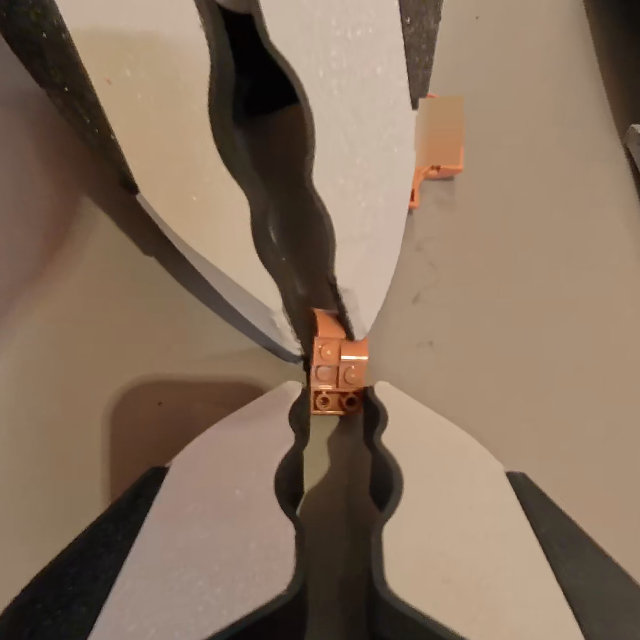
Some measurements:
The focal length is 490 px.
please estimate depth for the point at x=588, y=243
That's 18.5 cm.
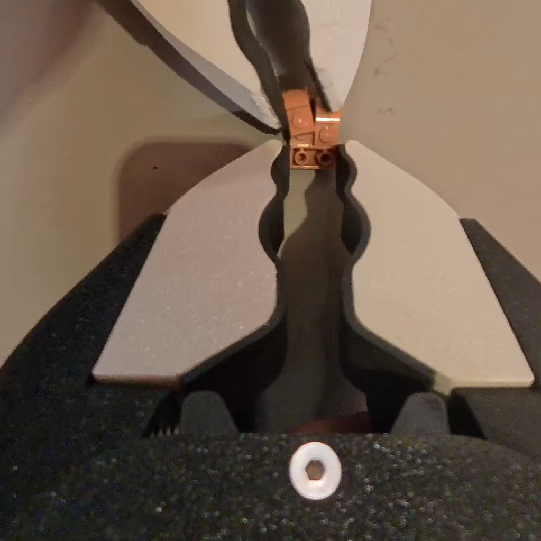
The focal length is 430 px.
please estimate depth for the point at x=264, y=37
That's 14.5 cm.
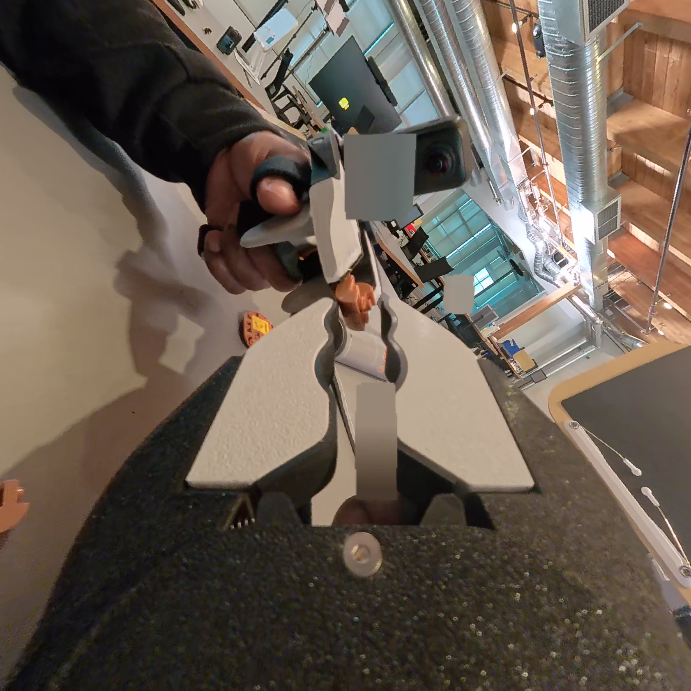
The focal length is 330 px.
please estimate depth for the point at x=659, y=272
That's 366.8 cm.
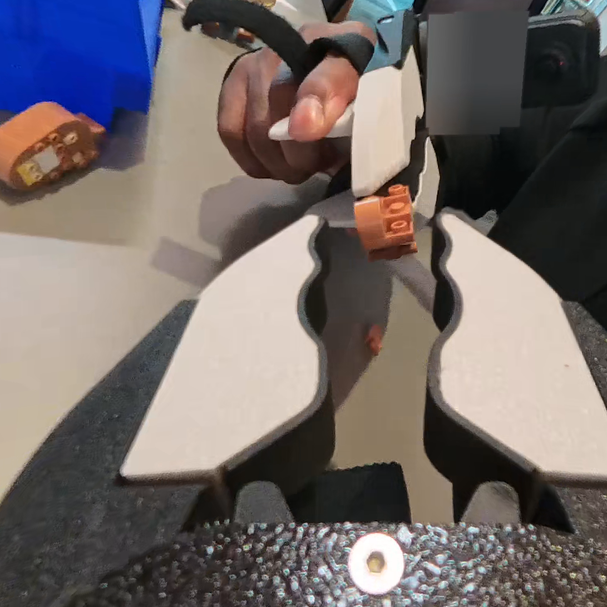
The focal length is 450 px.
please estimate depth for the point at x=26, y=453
That's 19.0 cm.
